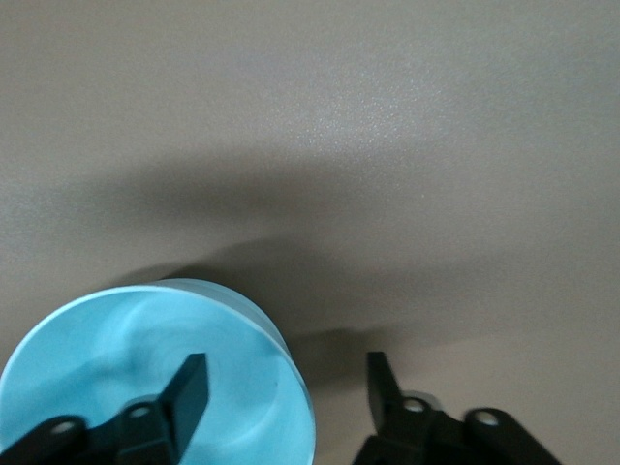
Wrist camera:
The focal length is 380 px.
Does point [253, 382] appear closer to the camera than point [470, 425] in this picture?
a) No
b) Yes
a
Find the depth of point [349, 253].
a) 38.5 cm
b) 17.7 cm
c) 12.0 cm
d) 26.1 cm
b
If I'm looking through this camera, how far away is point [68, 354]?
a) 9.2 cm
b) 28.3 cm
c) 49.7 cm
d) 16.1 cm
d
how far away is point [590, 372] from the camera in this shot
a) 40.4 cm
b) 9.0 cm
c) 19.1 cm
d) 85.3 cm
c
